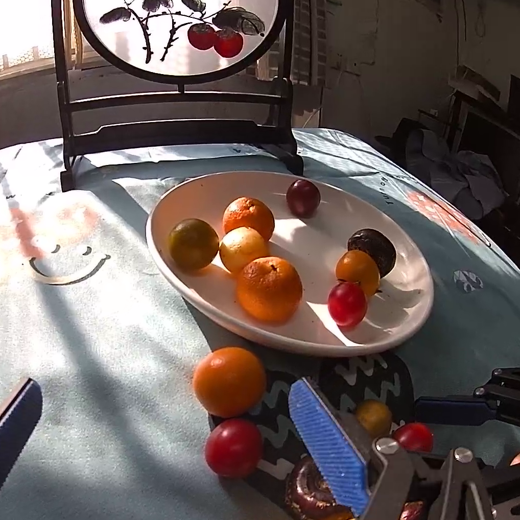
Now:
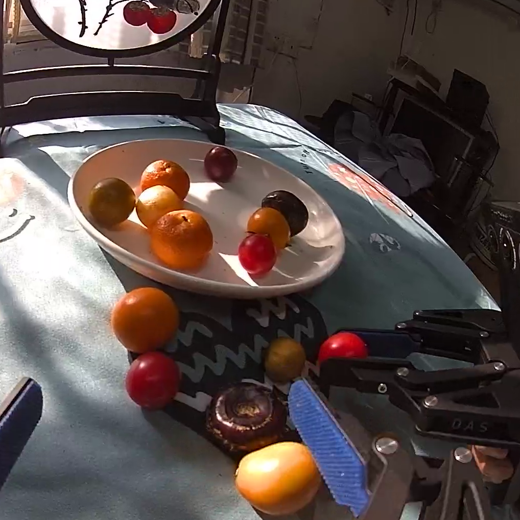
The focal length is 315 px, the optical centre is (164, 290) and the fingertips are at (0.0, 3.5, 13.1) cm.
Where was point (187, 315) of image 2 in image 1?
[273, 374]
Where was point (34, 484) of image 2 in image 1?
out of view
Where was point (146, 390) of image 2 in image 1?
[227, 459]
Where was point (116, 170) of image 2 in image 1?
[196, 209]
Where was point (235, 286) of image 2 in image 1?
[328, 346]
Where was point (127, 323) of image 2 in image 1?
[211, 386]
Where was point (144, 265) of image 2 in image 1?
[230, 322]
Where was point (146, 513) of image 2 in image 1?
out of view
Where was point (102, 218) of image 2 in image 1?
[184, 263]
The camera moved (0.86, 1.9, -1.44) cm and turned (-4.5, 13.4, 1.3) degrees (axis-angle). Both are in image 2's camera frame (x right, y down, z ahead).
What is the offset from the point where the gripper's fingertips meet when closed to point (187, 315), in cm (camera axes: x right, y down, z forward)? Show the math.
In image 1: (273, 374)
Lens distortion: too large to triangulate
Estimated depth ≈ 21.0 cm
Right of the camera = (x - centre x) × depth / focal length = (187 - 164) × 21.0 / 315 = 1.5 cm
Down from the camera = (y - centre y) × depth / focal length = (315 - 290) × 21.0 / 315 = 1.7 cm
From the fingertips = (right, down, depth) - fingertips = (1.5, 1.7, 21.0) - (0.0, 3.5, 13.1) = (1.5, -1.8, 7.9) cm
Between the fingers? no
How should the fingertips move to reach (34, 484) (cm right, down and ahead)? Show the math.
In image 1: out of view, so can't triangulate
Estimated depth ≈ 12.4 cm
Right of the camera ≈ -6.4 cm
Down from the camera ≈ 9.6 cm
From the fingertips = (right, down, depth) - fingertips = (-6.4, 9.6, 12.4) - (0.0, 3.5, 13.1) = (-6.4, 6.1, -0.7) cm
Between the fingers? no
